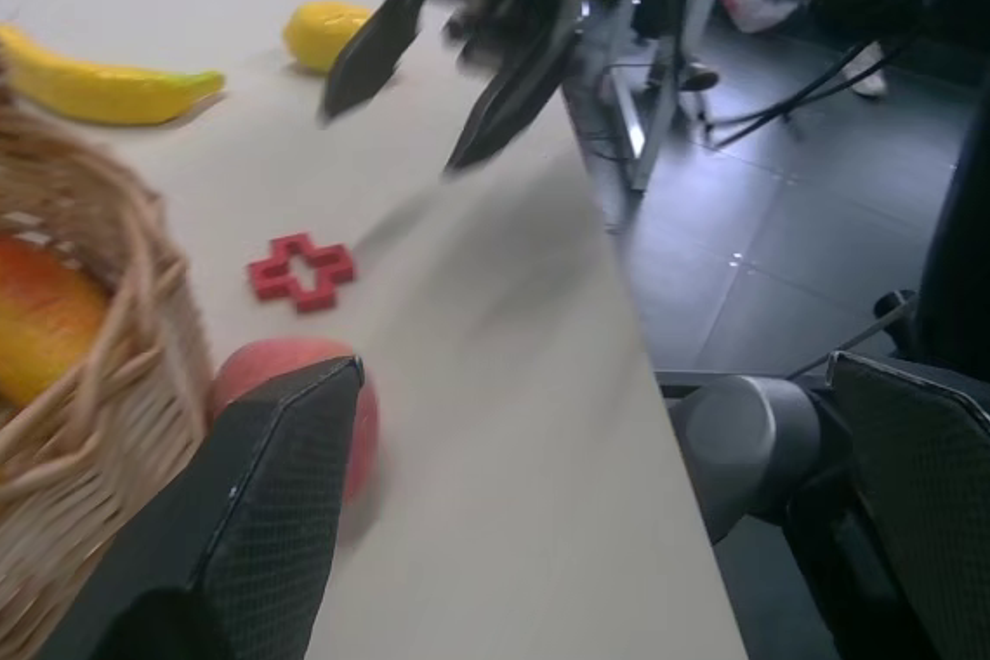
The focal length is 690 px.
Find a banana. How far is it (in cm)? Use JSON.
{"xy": [320, 28], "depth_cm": 47.7}
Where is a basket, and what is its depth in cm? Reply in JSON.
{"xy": [65, 473], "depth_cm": 15.2}
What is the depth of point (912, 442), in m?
0.08
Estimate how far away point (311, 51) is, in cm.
48.5
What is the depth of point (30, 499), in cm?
14.8
